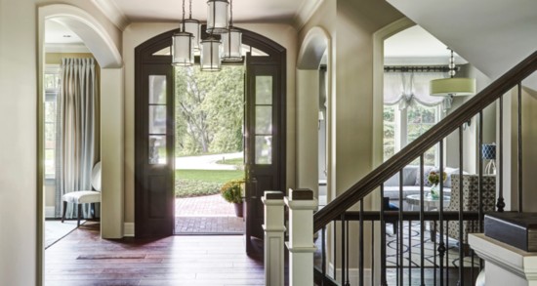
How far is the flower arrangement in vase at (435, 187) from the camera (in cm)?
644.5
